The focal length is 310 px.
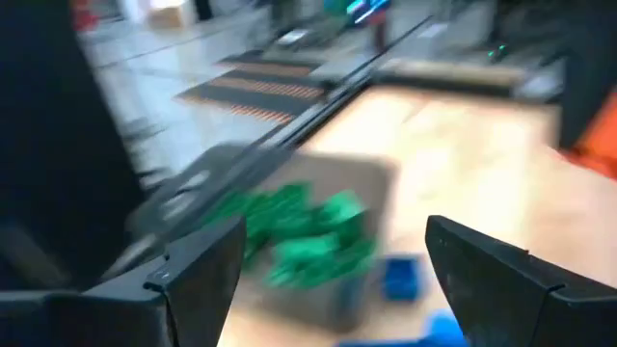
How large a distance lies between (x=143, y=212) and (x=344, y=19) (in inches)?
174.62

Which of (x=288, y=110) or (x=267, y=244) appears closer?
(x=267, y=244)

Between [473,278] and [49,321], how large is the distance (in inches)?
3.43

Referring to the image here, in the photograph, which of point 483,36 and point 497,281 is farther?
point 483,36

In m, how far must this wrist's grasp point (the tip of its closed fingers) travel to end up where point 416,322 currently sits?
0.183

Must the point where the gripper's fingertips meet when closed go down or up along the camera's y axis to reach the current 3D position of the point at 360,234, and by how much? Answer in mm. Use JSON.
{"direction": "down", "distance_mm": 33}

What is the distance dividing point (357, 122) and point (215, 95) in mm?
2628

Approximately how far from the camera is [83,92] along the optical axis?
44.72 inches

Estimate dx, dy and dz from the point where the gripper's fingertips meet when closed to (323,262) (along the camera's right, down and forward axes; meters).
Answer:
(0.000, 0.048, 0.136)

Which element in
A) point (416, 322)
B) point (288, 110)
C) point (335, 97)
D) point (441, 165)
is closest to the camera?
point (416, 322)

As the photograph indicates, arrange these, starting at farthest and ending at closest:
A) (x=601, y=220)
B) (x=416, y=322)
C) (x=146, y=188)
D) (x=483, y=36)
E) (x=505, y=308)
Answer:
1. (x=483, y=36)
2. (x=146, y=188)
3. (x=601, y=220)
4. (x=416, y=322)
5. (x=505, y=308)

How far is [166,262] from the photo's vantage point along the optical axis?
0.221ft

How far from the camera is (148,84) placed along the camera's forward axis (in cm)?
329.1

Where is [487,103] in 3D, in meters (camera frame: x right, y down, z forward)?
(0.313, -0.130, 0.551)

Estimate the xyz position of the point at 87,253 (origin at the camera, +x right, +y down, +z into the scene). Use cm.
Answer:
(-89.1, 30.4, 123.1)

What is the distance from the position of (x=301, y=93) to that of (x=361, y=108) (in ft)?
7.346

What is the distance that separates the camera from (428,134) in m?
0.484

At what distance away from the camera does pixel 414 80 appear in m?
0.634

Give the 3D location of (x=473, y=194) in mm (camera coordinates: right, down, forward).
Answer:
(191, 21, 364)

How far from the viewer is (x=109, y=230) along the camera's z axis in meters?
1.310

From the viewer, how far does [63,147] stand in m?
1.094

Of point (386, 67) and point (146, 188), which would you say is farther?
point (146, 188)

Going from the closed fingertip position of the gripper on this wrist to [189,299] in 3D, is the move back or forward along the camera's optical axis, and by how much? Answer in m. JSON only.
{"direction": "back", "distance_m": 0.046}

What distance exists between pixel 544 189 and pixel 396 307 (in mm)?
243

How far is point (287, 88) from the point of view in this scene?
2.868 metres

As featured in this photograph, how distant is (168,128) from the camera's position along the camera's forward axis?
94.89 inches

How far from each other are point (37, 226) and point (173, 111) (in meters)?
1.812
